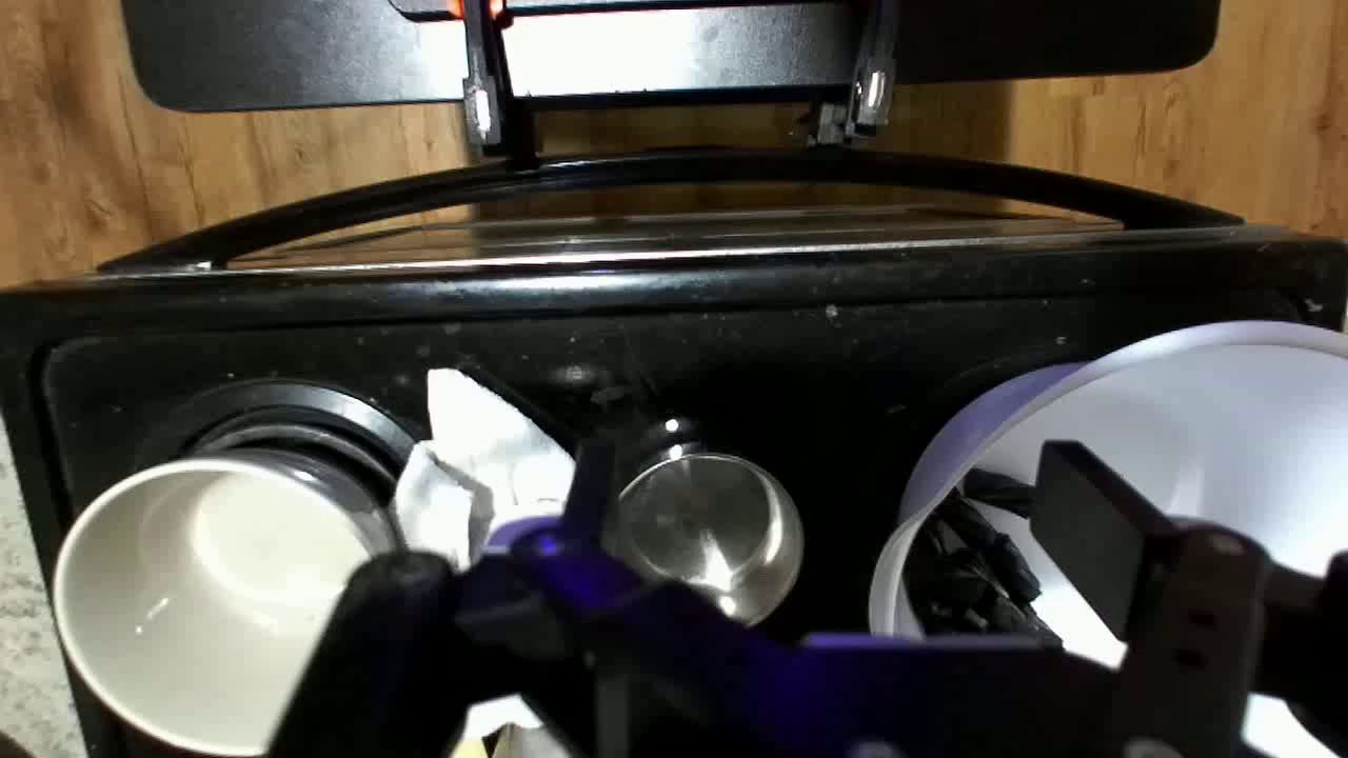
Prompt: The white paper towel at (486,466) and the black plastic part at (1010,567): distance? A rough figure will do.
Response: 299 mm

